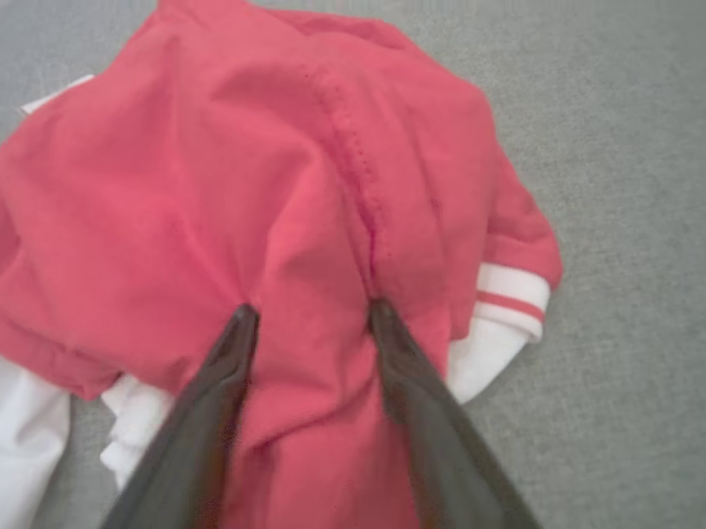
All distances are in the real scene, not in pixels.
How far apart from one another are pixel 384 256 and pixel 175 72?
3.01 inches

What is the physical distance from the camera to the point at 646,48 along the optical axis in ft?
0.582

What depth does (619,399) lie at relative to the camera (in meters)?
0.113

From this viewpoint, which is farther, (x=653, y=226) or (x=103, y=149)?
(x=653, y=226)

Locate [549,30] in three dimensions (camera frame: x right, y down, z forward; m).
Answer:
(0.092, -0.110, 0.180)

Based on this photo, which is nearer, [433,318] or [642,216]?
[433,318]

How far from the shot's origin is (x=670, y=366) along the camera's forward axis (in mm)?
118

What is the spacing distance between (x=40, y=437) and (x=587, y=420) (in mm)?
161

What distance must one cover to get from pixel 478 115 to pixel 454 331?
2.35 inches

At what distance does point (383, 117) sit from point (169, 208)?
62mm

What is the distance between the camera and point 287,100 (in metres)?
0.087

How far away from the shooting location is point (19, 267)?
0.311 feet

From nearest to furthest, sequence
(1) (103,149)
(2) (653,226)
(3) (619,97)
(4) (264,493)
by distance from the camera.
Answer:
1. (4) (264,493)
2. (1) (103,149)
3. (2) (653,226)
4. (3) (619,97)

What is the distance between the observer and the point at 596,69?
169mm

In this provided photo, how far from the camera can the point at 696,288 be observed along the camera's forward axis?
0.128 metres

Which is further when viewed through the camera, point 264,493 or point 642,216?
point 642,216

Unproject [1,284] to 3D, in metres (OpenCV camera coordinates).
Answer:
(-0.102, 0.006, 0.092)

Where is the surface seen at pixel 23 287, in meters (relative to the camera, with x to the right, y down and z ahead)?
(-0.095, 0.006, 0.093)

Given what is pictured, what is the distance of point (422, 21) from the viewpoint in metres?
0.181

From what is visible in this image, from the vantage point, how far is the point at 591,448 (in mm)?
107

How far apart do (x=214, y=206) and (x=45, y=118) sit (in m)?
0.065

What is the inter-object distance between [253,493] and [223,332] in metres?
0.037

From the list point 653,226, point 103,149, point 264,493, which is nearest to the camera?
point 264,493
